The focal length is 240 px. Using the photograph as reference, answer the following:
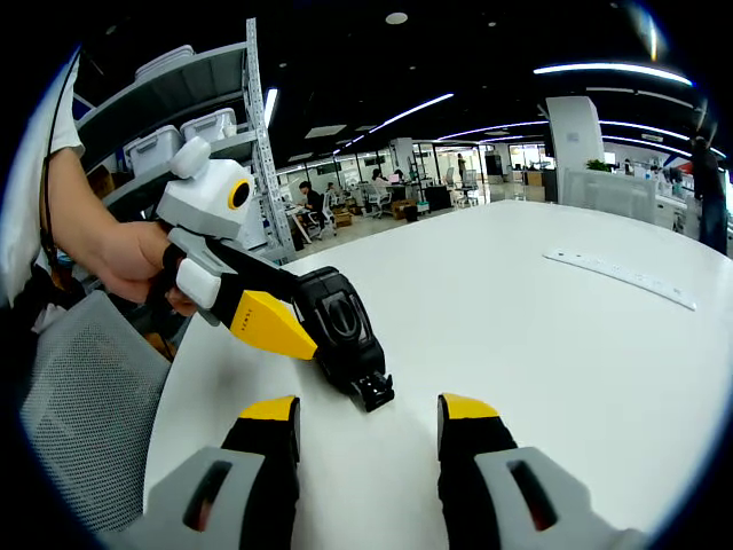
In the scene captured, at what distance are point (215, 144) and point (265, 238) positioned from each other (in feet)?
1.81

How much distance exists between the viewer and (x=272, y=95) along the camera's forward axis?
2.31 metres

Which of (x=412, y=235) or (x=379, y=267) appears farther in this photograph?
(x=412, y=235)

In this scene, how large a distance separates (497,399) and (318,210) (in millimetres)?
4447

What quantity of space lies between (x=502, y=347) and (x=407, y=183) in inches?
206.57

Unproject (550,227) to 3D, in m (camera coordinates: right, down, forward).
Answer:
(0.430, -0.133, 0.451)

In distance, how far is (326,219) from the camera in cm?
434.9

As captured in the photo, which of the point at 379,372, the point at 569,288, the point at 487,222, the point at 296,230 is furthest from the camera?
the point at 296,230

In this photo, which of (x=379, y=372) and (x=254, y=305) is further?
(x=379, y=372)

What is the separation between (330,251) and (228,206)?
0.42m

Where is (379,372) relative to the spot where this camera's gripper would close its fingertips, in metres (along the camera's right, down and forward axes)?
(0.003, 0.004, 0.043)

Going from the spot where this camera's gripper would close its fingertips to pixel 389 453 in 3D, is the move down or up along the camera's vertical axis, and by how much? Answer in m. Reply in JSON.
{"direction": "down", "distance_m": 0.041}

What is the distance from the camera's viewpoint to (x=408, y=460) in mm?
113

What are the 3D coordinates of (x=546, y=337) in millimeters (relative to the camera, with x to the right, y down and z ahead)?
(158, 49, 171)

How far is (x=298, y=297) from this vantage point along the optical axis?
172 mm

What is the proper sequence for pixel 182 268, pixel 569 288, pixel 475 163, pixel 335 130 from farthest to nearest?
pixel 475 163 → pixel 335 130 → pixel 569 288 → pixel 182 268

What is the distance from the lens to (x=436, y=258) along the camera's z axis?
1.310ft

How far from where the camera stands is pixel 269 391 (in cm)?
18.8

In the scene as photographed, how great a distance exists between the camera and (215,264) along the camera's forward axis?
0.13 metres

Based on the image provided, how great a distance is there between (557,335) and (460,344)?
0.09 metres

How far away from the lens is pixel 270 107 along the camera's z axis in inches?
102.26

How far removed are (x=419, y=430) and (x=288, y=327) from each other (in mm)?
103

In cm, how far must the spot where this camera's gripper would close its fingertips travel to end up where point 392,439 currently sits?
3.8

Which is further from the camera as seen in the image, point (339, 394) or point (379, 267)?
point (379, 267)

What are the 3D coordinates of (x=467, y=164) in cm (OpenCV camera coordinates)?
(245.6, -298.7, 523.6)

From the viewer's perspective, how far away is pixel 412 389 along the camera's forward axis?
165mm

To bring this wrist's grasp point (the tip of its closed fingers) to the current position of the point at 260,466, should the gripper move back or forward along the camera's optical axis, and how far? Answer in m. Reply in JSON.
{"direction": "back", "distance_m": 0.078}
